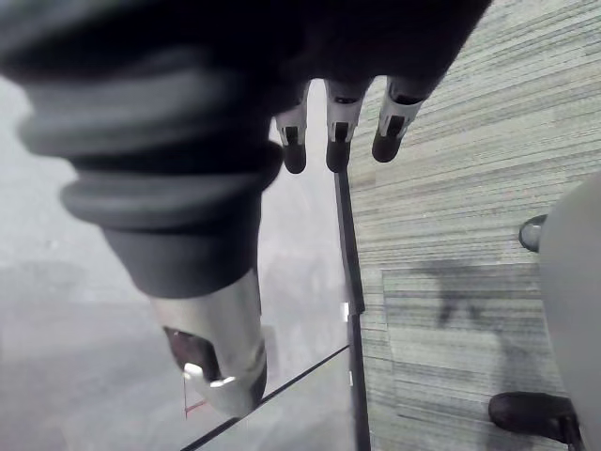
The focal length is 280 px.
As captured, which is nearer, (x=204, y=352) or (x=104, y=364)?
(x=204, y=352)

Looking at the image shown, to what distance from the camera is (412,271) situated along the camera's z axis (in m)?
0.608

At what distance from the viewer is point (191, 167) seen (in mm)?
48

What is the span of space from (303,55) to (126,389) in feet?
1.079

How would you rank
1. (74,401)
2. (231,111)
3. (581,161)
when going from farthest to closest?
(581,161), (74,401), (231,111)

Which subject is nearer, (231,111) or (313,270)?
(231,111)

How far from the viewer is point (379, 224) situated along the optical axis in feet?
2.152

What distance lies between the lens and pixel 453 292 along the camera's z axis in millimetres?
560

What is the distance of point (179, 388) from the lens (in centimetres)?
31.7

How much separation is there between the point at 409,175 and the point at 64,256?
1.981ft

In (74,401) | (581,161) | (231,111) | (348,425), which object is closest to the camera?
(231,111)

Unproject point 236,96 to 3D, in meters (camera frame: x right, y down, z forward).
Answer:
(-0.009, -0.022, 0.045)

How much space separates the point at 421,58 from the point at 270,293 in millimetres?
413

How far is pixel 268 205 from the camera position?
47.4 cm

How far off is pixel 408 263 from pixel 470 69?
1.316 feet

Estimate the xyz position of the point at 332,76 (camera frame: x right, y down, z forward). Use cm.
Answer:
(1.0, -3.8, 6.8)

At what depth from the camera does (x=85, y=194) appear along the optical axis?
49 mm

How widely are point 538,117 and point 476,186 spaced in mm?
144

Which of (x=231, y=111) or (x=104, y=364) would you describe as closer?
(x=231, y=111)

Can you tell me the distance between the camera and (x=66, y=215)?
9.87 inches

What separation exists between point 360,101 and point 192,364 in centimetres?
12.4

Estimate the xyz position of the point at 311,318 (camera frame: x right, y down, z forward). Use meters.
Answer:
(0.035, 0.157, 0.538)

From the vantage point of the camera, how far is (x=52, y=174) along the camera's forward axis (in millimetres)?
246
